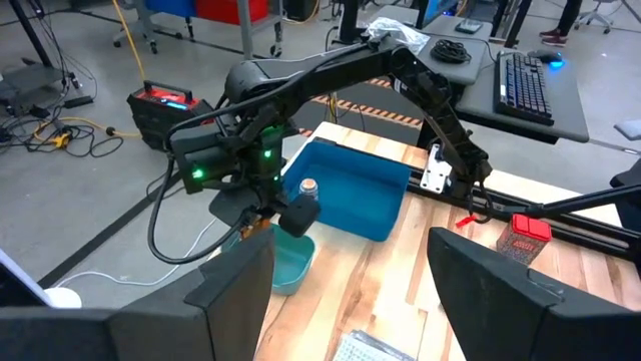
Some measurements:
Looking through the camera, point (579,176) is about 2.2 meters away.
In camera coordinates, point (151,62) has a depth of 3.3 meters.
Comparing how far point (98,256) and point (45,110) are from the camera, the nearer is point (98,256).
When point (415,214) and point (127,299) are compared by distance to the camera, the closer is point (415,214).
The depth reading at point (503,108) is 0.9 meters.
